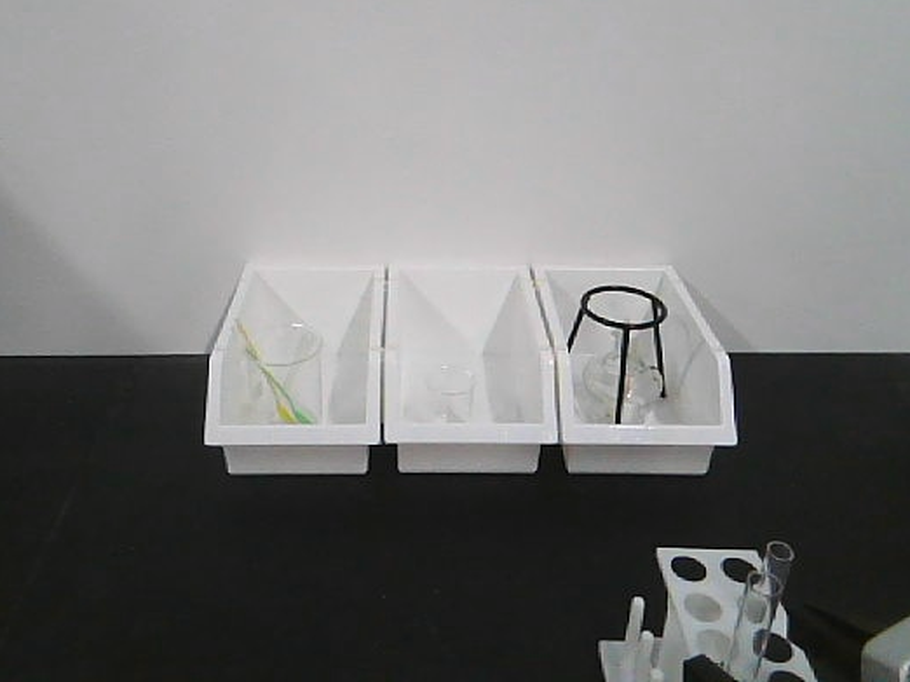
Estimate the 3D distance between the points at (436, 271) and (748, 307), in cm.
36.1
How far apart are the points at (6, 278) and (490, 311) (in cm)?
54.0
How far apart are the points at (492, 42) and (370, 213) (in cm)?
21.8
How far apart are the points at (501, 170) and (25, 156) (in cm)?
49.8
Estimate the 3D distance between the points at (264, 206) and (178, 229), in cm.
9.7
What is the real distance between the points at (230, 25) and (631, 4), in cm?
39.1
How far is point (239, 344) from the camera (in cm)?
81.9
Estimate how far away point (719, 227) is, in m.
0.93
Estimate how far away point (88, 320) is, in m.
0.97
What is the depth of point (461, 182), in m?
0.91
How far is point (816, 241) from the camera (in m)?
0.94
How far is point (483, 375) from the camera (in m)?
0.95
